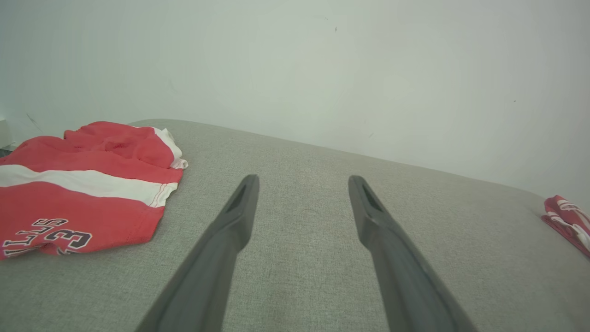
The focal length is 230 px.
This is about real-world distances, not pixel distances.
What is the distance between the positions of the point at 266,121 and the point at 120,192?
0.467m

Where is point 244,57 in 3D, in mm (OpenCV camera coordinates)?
(-134, -305, 575)

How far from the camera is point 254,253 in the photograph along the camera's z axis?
21.8 cm

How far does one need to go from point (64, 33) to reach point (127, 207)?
68.6 cm

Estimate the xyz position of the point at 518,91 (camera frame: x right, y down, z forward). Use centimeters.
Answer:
(63.2, -23.6, 60.4)

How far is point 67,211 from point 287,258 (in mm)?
212

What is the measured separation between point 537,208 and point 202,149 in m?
0.673

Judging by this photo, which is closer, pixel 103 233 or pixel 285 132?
pixel 103 233

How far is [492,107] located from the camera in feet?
2.056

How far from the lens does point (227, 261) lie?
7.1 centimetres

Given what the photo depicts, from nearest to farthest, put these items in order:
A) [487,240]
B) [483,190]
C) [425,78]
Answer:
[487,240], [483,190], [425,78]

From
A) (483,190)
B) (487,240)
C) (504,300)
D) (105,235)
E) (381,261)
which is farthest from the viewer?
(483,190)

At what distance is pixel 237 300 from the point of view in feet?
0.595

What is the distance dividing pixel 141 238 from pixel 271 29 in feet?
1.804

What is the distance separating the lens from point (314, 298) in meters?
0.195

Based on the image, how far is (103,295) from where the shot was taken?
165 mm

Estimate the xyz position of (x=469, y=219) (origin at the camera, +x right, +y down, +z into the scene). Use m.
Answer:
(0.270, 0.070, 0.341)

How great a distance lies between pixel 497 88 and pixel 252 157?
0.711 m

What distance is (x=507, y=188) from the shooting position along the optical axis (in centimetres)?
51.7

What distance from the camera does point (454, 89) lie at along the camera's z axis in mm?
606

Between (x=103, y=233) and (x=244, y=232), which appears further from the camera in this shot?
(x=103, y=233)

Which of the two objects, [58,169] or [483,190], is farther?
[483,190]

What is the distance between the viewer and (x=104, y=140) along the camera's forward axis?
0.292m
